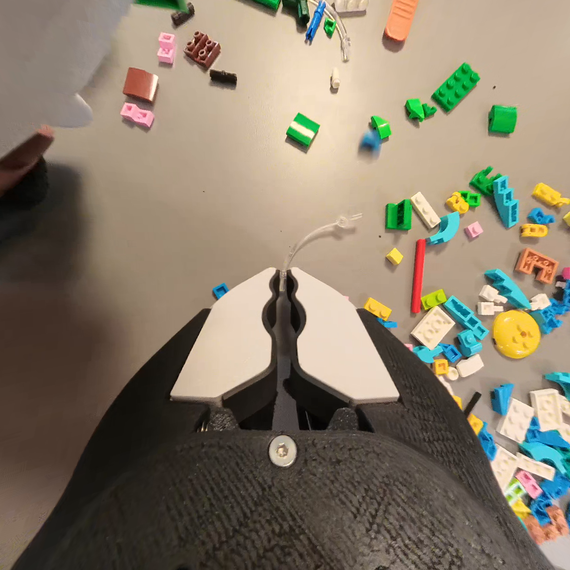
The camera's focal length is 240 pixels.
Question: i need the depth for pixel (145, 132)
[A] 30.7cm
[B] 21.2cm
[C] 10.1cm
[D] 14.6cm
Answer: D

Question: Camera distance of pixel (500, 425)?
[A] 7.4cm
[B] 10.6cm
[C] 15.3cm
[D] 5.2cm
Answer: C

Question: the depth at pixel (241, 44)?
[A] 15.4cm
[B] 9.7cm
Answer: A

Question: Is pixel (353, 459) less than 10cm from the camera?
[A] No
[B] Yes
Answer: B

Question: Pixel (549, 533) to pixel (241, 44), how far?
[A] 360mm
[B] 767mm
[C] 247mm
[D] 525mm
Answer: A

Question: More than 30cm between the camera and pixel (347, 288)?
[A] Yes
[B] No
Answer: B

